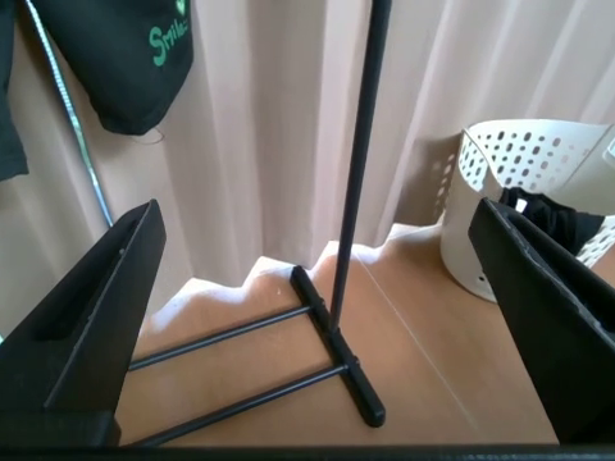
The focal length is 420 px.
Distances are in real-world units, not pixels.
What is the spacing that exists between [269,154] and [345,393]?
1.705 ft

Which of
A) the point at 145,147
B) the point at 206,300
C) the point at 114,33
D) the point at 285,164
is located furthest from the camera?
the point at 206,300

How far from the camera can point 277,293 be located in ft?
3.466

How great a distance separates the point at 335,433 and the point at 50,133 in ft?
2.343

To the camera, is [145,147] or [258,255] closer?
[145,147]

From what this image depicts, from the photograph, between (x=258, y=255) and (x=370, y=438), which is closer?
(x=370, y=438)

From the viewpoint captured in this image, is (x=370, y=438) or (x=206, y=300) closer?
(x=370, y=438)

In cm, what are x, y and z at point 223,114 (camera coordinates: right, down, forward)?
(-14.5, -19.9, 71.3)

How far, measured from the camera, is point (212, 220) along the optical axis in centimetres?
86.7

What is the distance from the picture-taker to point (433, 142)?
40.47 inches

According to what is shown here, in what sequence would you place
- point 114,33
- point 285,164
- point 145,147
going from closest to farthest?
point 114,33 → point 145,147 → point 285,164

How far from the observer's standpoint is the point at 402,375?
907mm

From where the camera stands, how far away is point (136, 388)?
2.785 feet

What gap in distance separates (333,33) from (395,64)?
0.167 m

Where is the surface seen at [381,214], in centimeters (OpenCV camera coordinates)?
(18.4, -4.1, 106.9)

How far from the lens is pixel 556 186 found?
3.751 feet

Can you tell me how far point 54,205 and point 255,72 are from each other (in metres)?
0.416

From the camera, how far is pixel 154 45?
46.9 centimetres

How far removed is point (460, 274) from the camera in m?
1.078

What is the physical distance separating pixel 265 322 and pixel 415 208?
0.521 metres

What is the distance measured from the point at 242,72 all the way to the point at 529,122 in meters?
0.766

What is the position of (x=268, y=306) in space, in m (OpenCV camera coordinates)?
(-0.097, 0.186, 1.025)

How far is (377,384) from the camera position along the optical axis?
2.918 ft
